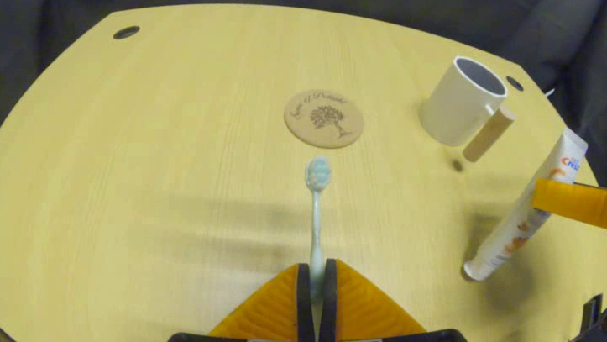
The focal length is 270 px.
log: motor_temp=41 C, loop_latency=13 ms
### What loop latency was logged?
13 ms

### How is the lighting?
Bright, with soft shadows

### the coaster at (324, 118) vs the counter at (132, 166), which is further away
coaster

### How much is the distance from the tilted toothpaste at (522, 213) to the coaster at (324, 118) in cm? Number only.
25.8

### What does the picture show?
A gripper with orange fingers works over a light wooden table with a few everyday items on it, including a mug, a round coaster, a toothbrush and a tube of toothpaste.

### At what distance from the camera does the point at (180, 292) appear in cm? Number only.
20.7

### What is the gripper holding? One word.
Toothbrush

